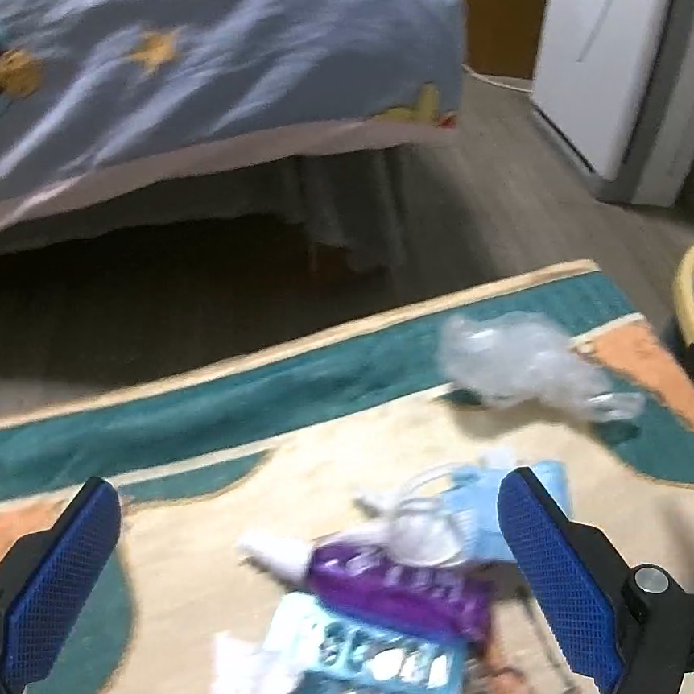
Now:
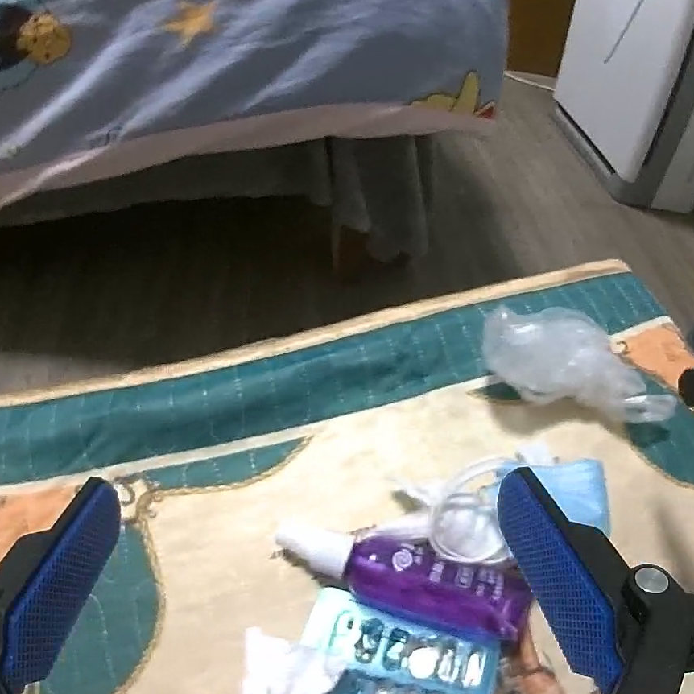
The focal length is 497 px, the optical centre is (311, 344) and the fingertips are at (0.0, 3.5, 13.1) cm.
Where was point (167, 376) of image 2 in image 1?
[139, 396]
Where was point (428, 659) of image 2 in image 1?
[393, 661]
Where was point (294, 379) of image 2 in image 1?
[259, 394]
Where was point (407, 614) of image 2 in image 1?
[370, 617]
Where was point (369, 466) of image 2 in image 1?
[331, 476]
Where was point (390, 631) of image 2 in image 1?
[354, 634]
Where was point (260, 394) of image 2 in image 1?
[227, 410]
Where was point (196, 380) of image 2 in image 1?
[165, 398]
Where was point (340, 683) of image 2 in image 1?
[303, 685]
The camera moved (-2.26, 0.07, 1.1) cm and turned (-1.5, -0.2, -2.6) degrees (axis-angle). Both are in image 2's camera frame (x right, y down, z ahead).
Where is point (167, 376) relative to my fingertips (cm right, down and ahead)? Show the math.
Match in image 1: (139, 396)
Lens distortion: too large to triangulate
Estimated depth ≈ 28.5 cm
Right of the camera ≈ -8.5 cm
Down from the camera ≈ 1.9 cm
From the fingertips = (right, down, depth) − fingertips = (-8.5, 1.9, 28.5) − (0.0, 3.5, 13.1) = (-8.5, -1.6, 15.4) cm
Is that point where the fingertips would close? no
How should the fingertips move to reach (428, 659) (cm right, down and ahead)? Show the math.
Match in image 1: (393, 661)
Lens distortion: too large to triangulate
Estimated depth ≈ 19.6 cm
Right of the camera ≈ 5.5 cm
Down from the camera ≈ 14.9 cm
From the fingertips = (right, down, depth) − fingertips = (5.5, 14.9, 19.6) − (0.0, 3.5, 13.1) = (5.5, 11.4, 6.5) cm
Is that point where the fingertips would close? no
